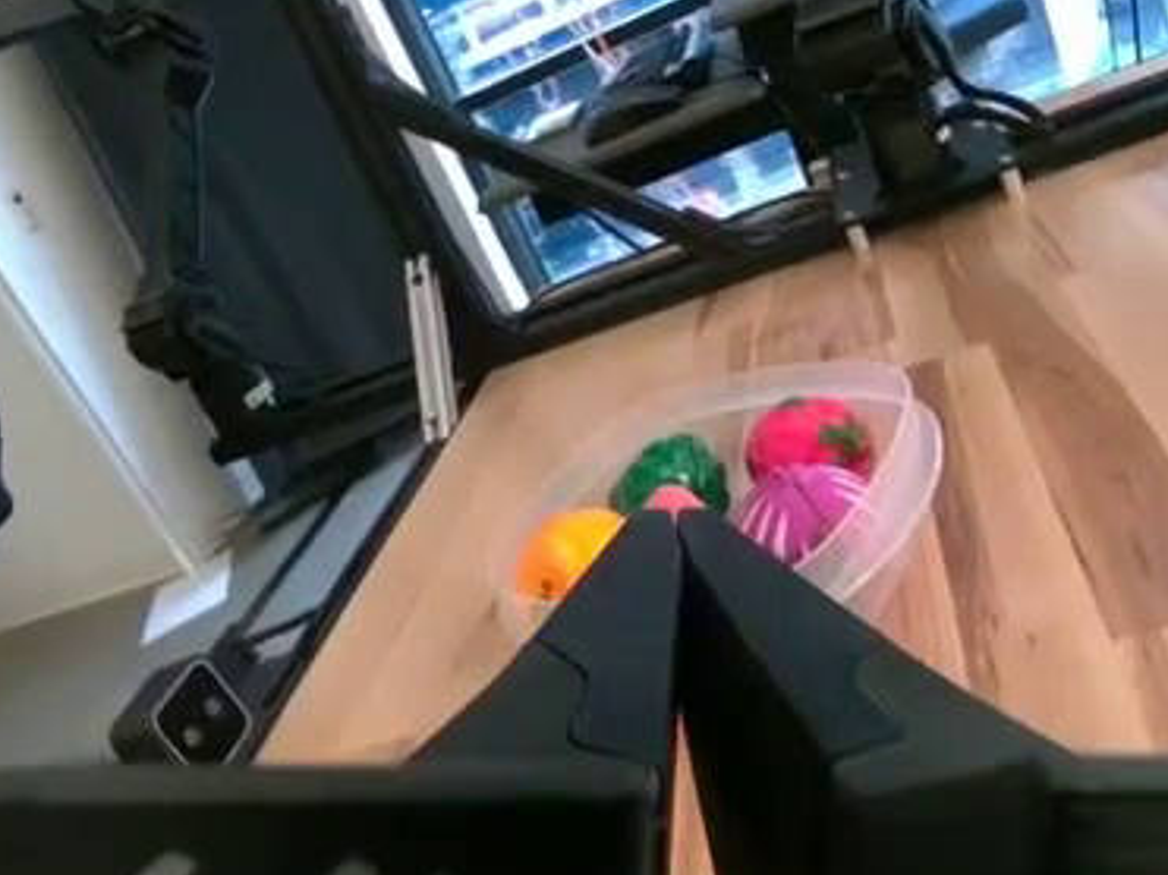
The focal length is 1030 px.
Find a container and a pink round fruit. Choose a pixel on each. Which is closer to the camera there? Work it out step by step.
Container: at (857, 564), depth ≈ 33.8 cm
Pink round fruit: at (807, 432), depth ≈ 40.8 cm
Depths: 33.8 < 40.8
Closer to the camera: container
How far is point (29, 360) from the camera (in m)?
3.224
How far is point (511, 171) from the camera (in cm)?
78.7
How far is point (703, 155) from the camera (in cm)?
117.8
